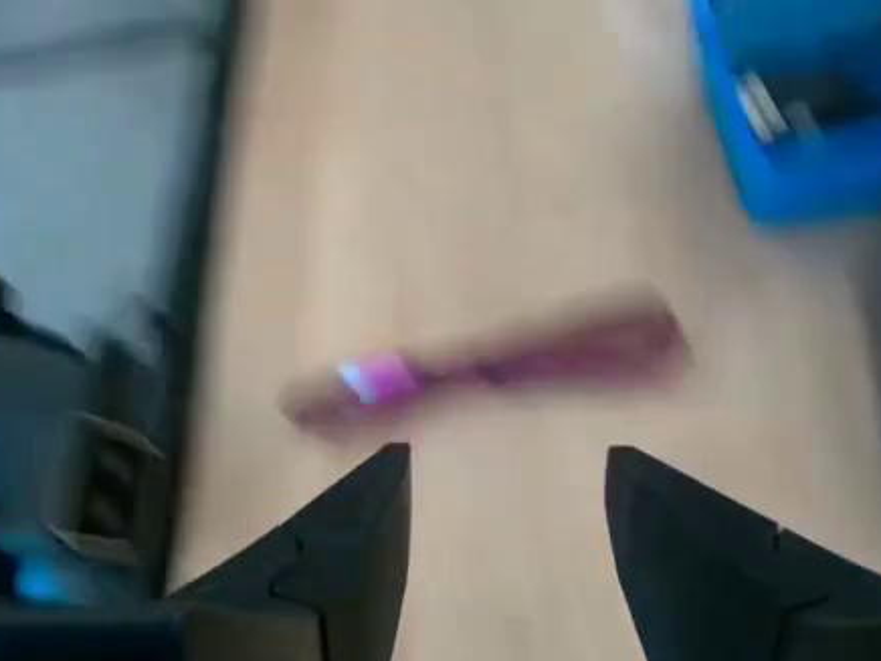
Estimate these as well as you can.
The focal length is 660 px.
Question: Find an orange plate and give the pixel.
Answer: I can't spot any orange plate.

